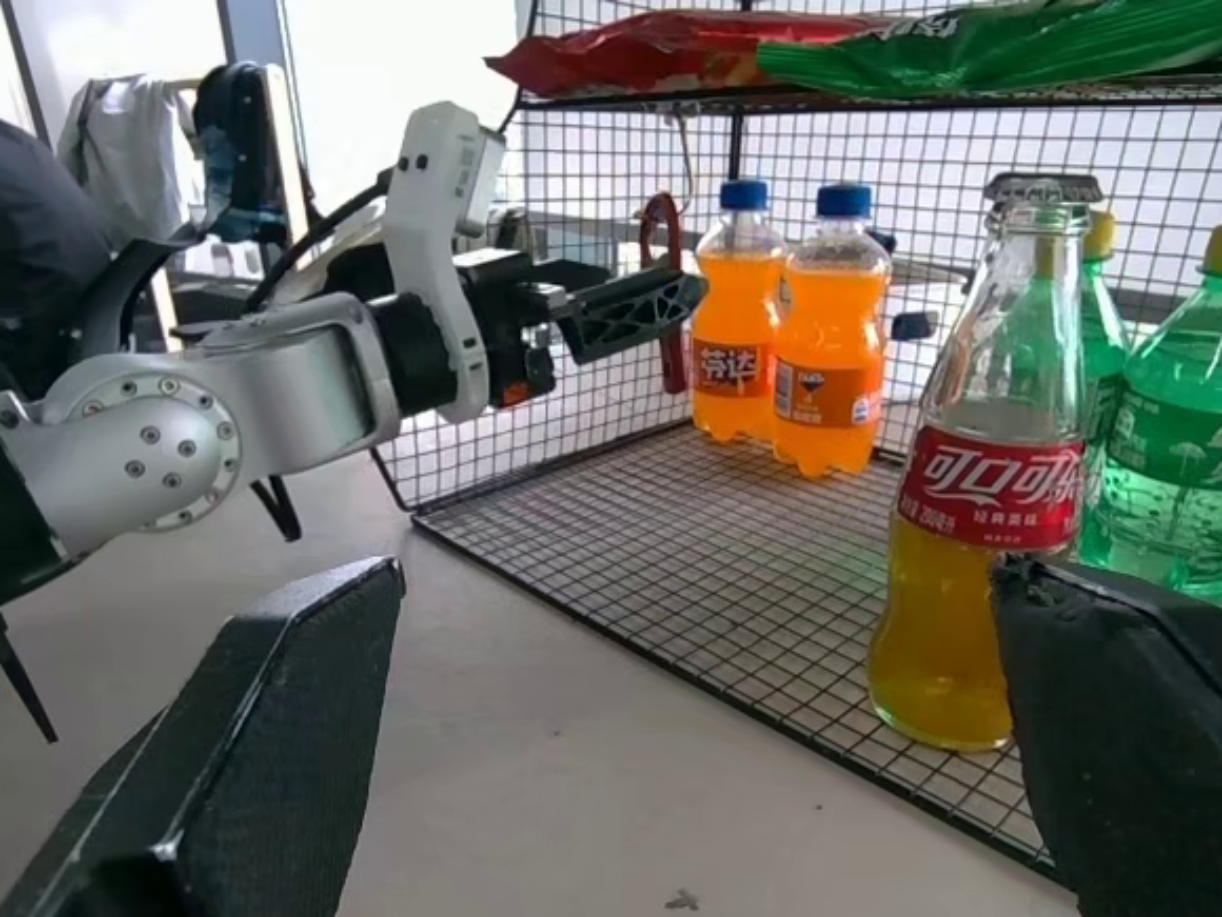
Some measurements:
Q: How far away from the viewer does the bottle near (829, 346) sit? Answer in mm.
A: Around 452 millimetres
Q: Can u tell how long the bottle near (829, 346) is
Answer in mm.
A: Around 157 millimetres
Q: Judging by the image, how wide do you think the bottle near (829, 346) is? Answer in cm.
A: Around 5.4 centimetres
